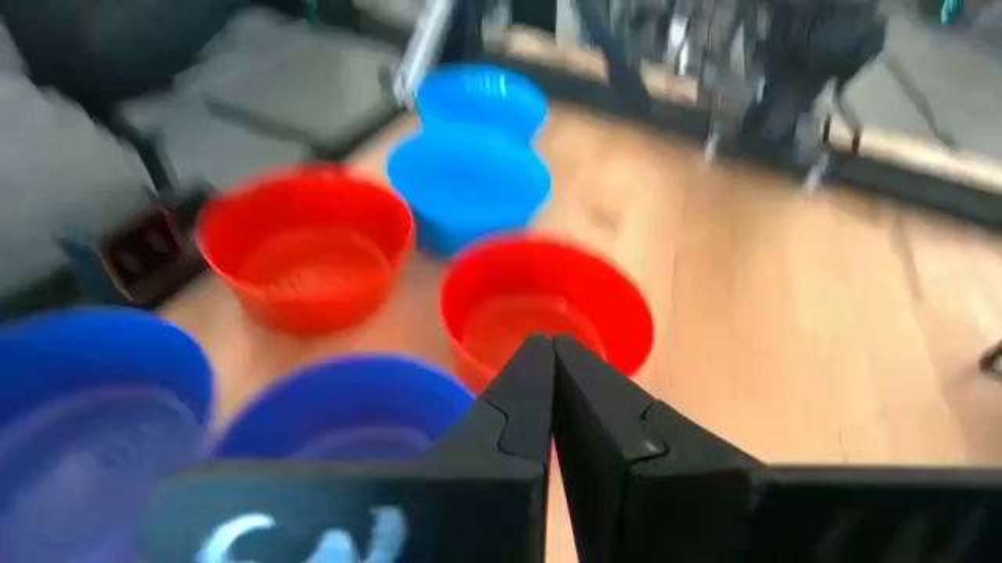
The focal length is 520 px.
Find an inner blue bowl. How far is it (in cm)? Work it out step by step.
Location: (475, 94)
Opposite edges: (419, 92), (546, 108)
Size in the image = sqrt((546 - 419)**2 + (108 - 92)**2) = 128 px
Actual size ~ 9.9 cm
Distance = focal length * actual size / size in the image = 520 * 9.9 / 128 = 40.2 cm
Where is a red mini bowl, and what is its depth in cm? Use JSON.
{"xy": [307, 233], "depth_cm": 31.8}
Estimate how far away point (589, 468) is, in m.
0.078
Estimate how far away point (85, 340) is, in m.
0.215
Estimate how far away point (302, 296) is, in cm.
24.0
